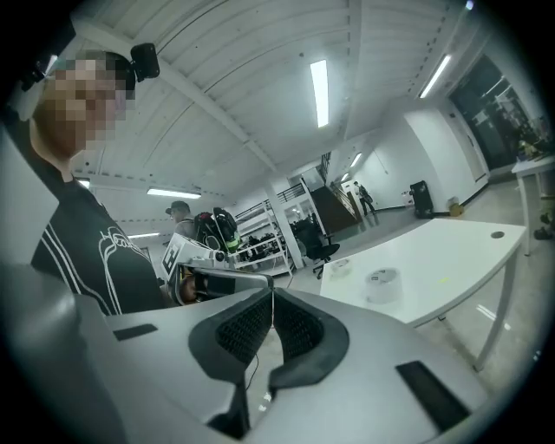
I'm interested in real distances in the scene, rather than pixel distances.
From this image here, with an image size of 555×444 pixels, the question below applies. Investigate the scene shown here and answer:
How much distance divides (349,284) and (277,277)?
8.559 ft

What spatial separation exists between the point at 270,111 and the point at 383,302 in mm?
2103

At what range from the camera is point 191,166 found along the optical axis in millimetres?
1847

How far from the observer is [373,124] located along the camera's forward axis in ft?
7.112

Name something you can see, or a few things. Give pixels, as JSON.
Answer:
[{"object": "rolls", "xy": [339, 265]}]

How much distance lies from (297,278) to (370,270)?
2.120 metres

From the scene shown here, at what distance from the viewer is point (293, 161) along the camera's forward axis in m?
2.833

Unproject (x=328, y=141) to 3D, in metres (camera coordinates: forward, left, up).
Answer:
(2.552, -1.152, 1.783)

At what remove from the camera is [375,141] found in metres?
2.539

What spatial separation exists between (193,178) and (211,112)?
147.6 centimetres

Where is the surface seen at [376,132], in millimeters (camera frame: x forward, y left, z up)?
(2309, -2393, 2135)

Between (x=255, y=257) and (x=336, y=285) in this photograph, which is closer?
(x=336, y=285)

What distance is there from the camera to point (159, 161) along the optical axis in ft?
4.566

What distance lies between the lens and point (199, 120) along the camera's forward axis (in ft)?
3.820

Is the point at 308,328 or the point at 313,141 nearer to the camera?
the point at 308,328

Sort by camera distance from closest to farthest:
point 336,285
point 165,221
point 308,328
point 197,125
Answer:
point 308,328 < point 336,285 < point 197,125 < point 165,221

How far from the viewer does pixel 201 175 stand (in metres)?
2.193

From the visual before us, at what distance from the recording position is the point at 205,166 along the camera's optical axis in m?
2.025
